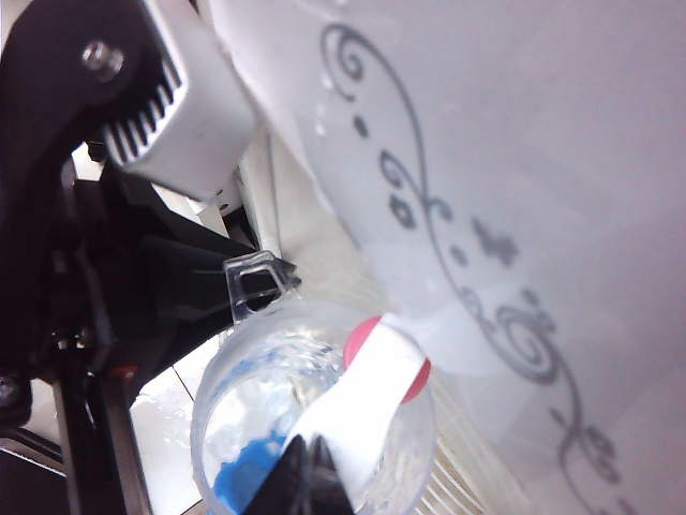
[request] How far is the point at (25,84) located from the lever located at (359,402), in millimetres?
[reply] 93 millimetres
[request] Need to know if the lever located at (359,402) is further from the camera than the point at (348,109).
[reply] yep
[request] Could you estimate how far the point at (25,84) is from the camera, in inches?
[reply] 3.8 inches
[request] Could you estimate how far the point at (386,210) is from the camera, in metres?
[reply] 0.082 metres
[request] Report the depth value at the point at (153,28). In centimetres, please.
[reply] 8.3 centimetres
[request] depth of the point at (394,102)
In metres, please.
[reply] 0.062 metres
